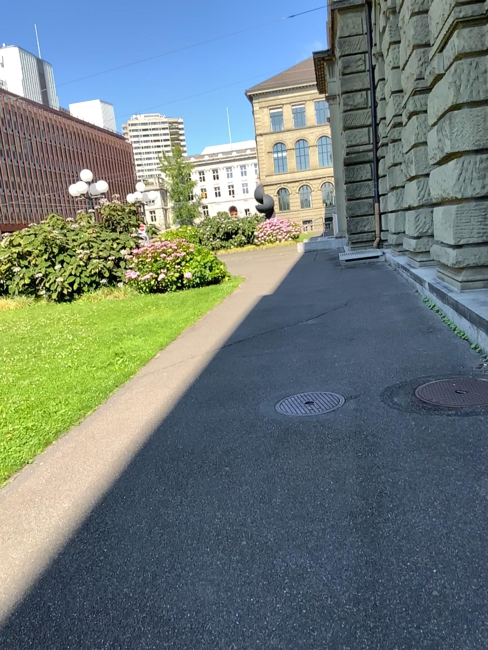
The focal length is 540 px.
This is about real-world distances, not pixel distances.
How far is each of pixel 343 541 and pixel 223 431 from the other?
166 centimetres

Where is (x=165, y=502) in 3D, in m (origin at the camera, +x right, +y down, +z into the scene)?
(-0.44, 1.04, 3.04)

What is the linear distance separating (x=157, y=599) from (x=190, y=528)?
20.3 inches

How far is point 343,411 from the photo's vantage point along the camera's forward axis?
4.16 meters

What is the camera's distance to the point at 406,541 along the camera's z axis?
94.9 inches

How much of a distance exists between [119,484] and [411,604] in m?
1.89

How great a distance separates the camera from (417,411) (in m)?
3.93

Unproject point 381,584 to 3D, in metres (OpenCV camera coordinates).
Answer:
(0.55, 1.06, 2.16)

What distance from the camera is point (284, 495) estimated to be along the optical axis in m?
2.98

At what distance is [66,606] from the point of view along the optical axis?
228 cm

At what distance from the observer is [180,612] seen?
217 centimetres

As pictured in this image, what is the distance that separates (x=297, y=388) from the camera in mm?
4840

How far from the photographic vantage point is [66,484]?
341 centimetres

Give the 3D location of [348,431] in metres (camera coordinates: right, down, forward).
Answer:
(0.73, 0.79, 3.75)

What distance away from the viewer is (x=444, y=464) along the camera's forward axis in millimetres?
3082

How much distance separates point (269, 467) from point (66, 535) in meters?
1.23
